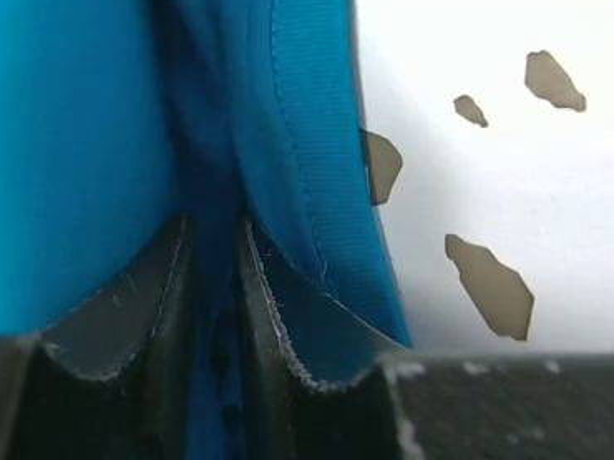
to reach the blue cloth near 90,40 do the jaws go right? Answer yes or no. no
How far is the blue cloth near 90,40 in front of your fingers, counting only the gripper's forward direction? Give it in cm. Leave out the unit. 2.2
